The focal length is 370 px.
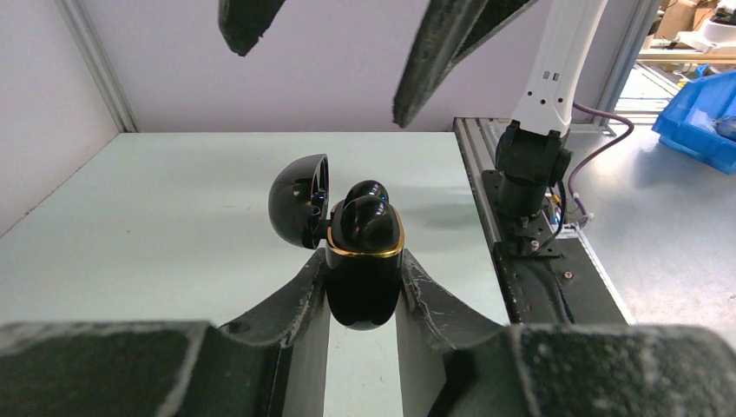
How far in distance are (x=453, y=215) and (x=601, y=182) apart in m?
0.271

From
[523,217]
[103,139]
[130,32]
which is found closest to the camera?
[523,217]

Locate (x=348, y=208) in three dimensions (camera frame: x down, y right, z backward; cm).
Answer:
(0.0, -0.6, -10.3)

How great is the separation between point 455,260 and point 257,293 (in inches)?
10.13

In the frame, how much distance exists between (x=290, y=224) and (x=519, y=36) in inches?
29.47

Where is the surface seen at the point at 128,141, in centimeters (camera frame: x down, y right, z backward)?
(-14.0, -50.1, -76.5)

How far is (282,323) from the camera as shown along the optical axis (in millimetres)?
77

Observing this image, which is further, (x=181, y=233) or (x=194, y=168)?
(x=194, y=168)

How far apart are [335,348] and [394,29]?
1.889 ft

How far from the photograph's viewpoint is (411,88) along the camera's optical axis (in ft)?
0.317

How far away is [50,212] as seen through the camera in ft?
1.933

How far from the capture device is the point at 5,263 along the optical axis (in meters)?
0.504

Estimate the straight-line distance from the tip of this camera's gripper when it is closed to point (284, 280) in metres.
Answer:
0.350

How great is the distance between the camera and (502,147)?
47.9 centimetres

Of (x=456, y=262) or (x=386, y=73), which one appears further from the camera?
(x=386, y=73)

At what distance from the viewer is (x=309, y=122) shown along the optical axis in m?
0.819

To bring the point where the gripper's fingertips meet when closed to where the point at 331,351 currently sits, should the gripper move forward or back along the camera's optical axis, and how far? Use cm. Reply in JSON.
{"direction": "forward", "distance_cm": 24.9}

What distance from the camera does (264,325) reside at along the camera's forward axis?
0.247 feet

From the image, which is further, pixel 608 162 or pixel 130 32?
pixel 130 32

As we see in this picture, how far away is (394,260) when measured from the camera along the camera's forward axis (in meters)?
0.103

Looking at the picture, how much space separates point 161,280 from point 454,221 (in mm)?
408

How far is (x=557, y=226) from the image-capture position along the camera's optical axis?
1.728ft

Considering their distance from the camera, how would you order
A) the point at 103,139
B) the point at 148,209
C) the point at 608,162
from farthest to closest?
the point at 103,139
the point at 608,162
the point at 148,209

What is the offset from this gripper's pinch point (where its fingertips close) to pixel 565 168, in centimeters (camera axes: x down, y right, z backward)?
(-6.9, 24.3, -31.2)

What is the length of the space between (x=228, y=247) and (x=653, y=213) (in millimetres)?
628

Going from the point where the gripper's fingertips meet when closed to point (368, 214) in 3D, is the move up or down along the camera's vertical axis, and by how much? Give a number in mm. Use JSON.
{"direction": "up", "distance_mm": 18}

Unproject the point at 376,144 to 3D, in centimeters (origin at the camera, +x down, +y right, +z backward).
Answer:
(-12.6, 1.1, -73.7)
